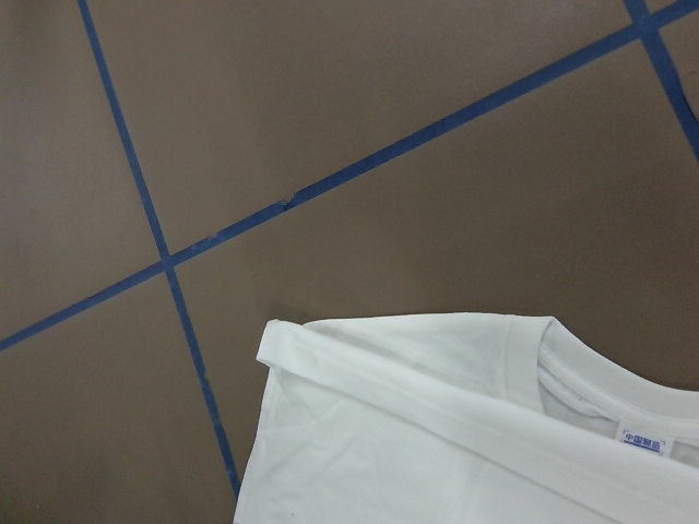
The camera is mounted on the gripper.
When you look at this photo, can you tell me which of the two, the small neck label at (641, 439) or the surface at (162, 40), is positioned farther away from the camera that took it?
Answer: Farther: the surface at (162, 40)
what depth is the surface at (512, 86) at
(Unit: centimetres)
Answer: I'd estimate 33.2 cm.
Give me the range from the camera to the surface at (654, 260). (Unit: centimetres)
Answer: The surface at (654, 260) sits about 30.1 cm away.
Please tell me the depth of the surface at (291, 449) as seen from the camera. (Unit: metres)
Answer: That's 0.391 m.
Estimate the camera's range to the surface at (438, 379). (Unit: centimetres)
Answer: 34.9 cm from the camera.
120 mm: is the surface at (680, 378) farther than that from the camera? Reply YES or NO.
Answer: YES
